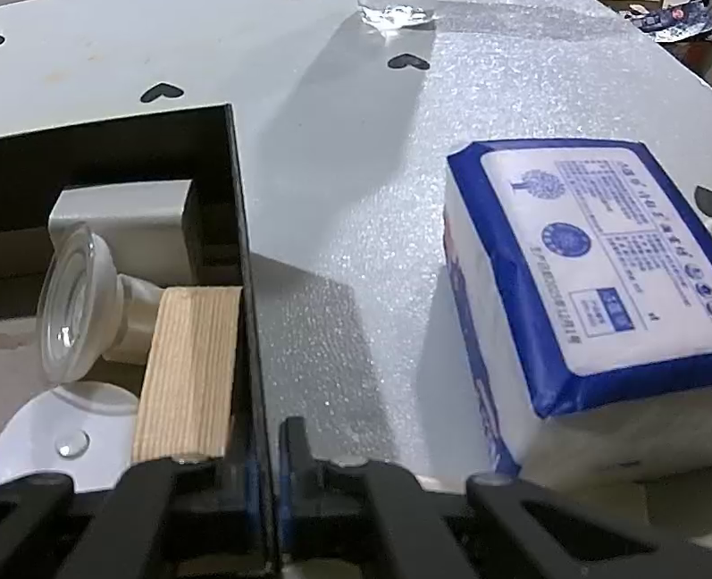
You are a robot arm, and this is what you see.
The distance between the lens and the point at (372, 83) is 0.388 m.
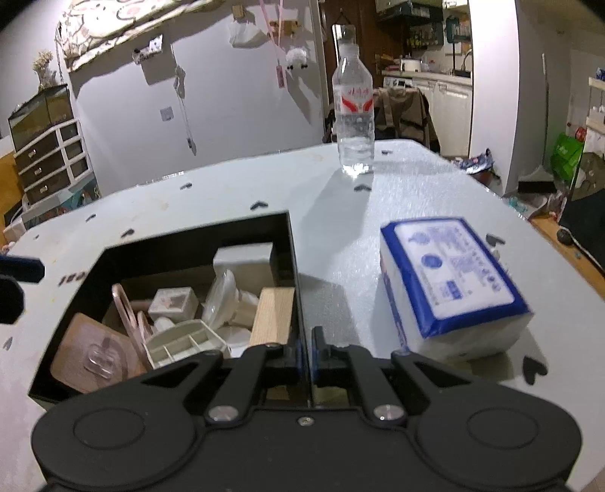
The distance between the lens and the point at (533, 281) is 0.222 m.
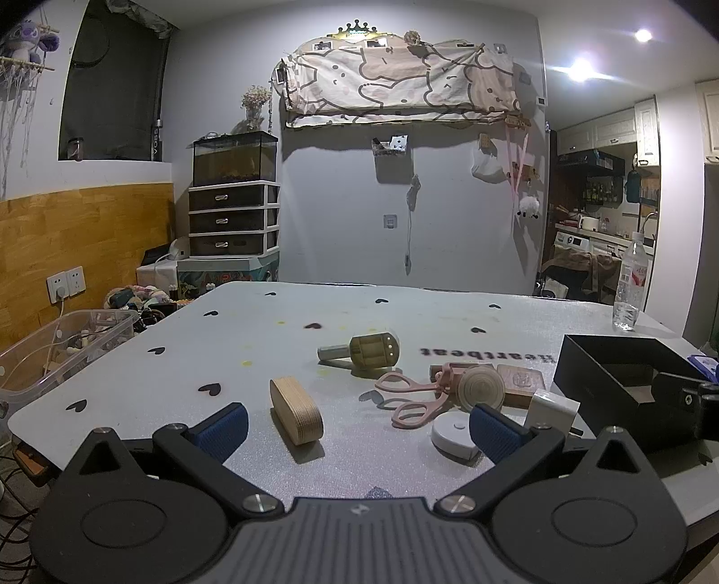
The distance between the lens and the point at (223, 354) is 0.459 m.
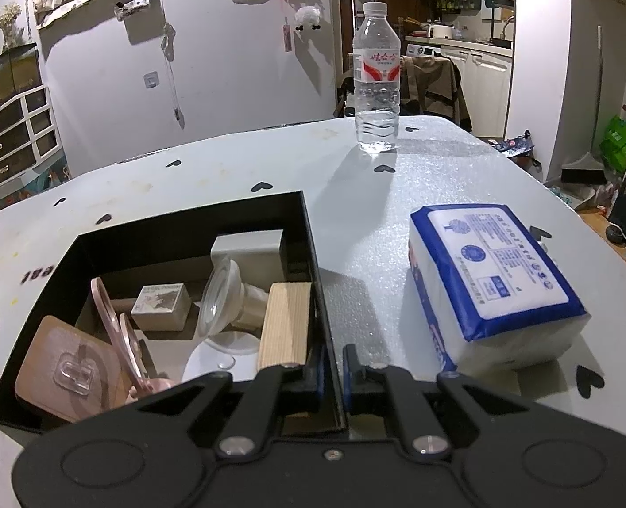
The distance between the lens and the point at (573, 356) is 0.168 m.
